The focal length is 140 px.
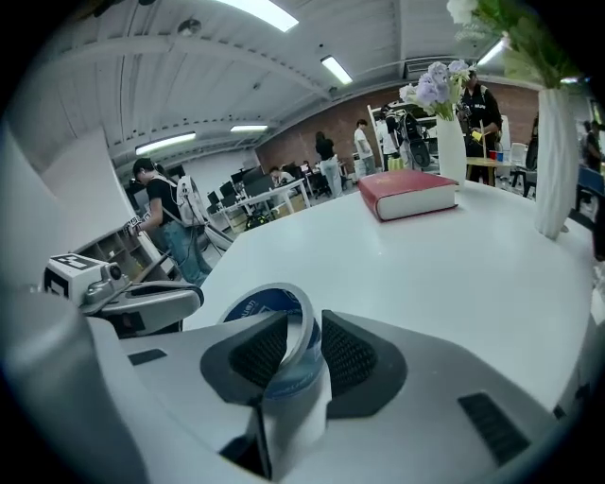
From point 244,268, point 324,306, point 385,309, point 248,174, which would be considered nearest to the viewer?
point 385,309

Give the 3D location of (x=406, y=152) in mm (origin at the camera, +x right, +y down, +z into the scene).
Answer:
(1626, -1398, 1751)

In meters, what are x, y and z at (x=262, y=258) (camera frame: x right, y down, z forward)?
(-0.088, 0.037, 0.294)

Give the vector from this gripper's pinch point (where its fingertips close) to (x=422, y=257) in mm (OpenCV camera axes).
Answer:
(154, -33, 41)

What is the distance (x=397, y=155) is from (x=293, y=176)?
2.164m

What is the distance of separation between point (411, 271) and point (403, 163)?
2802 mm

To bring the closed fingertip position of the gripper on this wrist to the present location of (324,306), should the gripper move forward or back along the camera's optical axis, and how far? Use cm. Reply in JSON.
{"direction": "forward", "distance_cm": 3.9}

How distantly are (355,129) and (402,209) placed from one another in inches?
177.17

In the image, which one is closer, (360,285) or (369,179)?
(360,285)

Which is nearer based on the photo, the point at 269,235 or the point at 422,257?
the point at 422,257

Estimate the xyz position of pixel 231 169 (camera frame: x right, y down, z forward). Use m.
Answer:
(-2.560, -2.525, 4.419)

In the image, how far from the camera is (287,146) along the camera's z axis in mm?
4387

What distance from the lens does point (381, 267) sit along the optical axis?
163 mm

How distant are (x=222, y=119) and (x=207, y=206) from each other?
2.598 m

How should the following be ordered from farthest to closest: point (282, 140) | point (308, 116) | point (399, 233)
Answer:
1. point (282, 140)
2. point (308, 116)
3. point (399, 233)

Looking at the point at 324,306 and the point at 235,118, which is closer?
the point at 324,306

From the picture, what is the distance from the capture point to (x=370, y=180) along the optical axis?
385 mm

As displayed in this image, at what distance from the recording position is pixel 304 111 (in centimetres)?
351.0

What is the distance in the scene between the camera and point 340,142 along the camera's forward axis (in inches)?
144.41

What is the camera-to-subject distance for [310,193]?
455.5 cm

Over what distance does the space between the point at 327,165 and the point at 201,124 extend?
305.6 centimetres

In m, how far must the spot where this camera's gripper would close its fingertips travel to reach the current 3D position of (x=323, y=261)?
0.119

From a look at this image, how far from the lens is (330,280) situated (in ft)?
0.583

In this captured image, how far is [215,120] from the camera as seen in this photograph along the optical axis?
2.435m

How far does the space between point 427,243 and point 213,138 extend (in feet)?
16.265

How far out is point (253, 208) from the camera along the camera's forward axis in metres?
3.430

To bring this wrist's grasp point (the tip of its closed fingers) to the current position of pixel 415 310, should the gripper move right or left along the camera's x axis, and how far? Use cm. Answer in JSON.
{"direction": "right", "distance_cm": 10.7}
